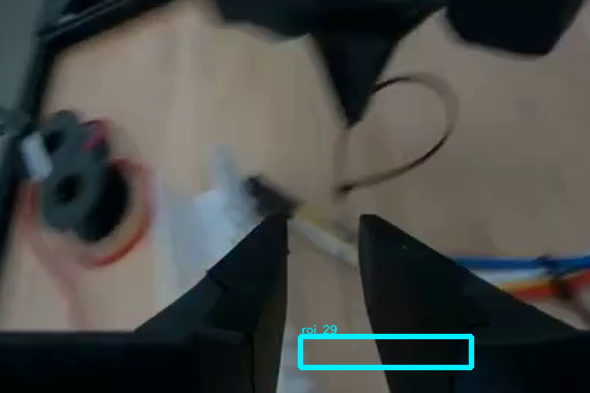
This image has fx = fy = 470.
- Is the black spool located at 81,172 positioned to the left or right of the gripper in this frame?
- Left
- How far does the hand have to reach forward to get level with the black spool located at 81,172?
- 23.2 cm
